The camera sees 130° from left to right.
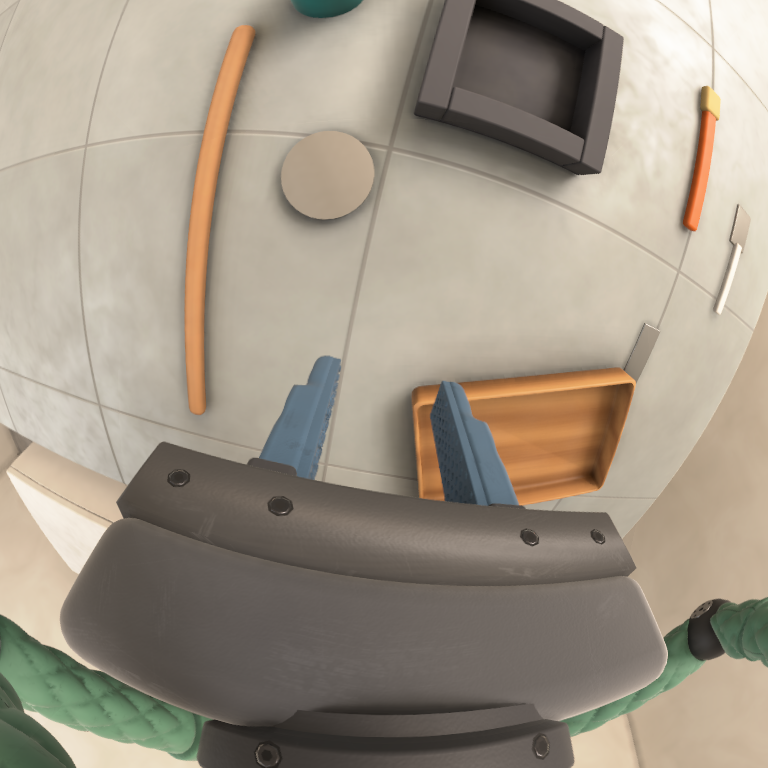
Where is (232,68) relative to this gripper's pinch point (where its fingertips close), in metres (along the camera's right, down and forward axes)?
(-0.114, -0.236, 0.002)

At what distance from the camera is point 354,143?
19.6 centimetres

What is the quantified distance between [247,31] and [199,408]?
339 mm

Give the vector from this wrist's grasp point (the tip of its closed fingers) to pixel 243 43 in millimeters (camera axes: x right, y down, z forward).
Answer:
(-107, -257, -8)

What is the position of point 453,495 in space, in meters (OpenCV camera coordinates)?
(0.022, 0.036, 0.103)

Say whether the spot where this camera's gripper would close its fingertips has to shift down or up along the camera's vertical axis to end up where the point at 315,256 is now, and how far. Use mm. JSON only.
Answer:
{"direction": "up", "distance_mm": 101}

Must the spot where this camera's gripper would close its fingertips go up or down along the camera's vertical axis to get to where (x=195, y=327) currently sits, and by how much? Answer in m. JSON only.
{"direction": "up", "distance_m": 0.050}

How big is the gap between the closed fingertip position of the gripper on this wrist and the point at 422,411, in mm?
160

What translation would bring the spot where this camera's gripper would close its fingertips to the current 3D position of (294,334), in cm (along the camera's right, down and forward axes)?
(-7.7, -4.4, 12.5)

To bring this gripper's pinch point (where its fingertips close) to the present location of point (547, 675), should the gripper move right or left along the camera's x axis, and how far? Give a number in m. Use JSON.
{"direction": "right", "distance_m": 0.023}

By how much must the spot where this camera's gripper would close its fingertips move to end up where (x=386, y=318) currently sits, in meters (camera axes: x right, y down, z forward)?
(0.000, -0.055, 0.118)

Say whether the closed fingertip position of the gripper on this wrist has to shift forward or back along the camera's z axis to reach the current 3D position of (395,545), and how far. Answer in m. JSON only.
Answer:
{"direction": "back", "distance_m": 0.098}

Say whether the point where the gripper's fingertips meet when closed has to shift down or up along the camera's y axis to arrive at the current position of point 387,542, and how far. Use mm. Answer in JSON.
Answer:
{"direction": "down", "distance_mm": 26}

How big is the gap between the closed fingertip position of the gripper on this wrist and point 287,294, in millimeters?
153

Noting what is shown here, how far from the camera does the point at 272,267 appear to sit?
0.25 metres

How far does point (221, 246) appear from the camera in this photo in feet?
0.78

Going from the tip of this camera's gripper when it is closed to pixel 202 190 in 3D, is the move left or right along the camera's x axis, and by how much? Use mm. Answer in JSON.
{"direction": "left", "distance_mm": 140}

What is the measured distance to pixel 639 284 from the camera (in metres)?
0.25
